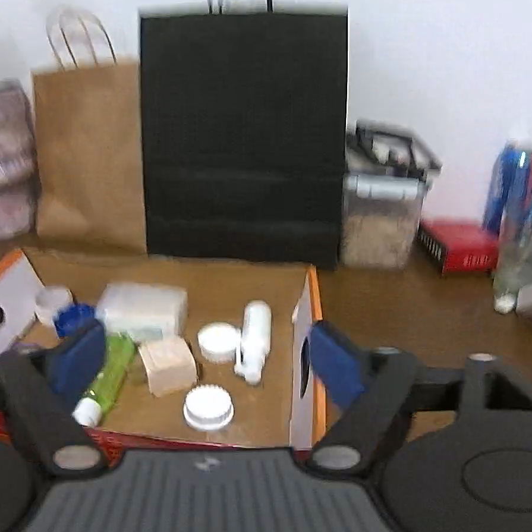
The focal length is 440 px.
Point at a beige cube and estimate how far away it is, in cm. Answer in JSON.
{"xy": [170, 365], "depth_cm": 36.2}
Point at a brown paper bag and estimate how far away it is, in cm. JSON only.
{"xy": [90, 157], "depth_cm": 62.6}
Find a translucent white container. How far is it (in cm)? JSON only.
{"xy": [143, 309], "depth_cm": 43.2}
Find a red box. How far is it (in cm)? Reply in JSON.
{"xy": [458, 252], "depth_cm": 51.8}
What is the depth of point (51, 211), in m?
0.68
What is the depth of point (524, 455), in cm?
4.7
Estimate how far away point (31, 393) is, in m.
0.07
